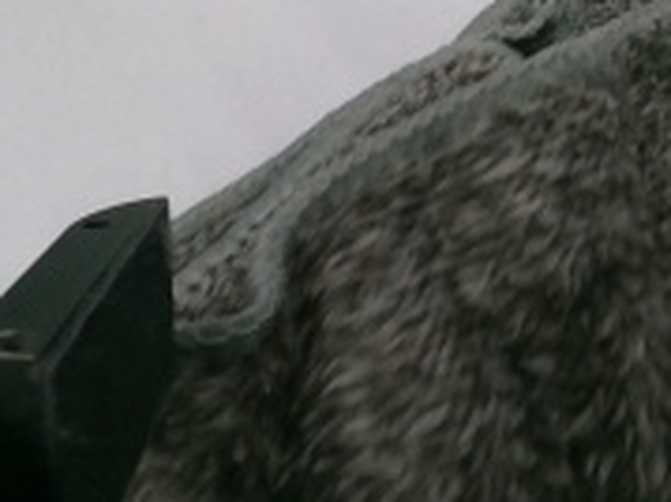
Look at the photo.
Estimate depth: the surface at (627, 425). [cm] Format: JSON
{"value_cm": 11.6}

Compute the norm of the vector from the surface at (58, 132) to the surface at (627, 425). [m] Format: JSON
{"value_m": 0.123}

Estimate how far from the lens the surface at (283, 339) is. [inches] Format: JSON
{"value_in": 4.7}

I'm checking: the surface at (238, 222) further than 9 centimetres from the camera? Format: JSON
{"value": true}

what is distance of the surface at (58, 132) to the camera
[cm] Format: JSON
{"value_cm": 16.9}

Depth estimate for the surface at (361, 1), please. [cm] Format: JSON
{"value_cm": 17.6}

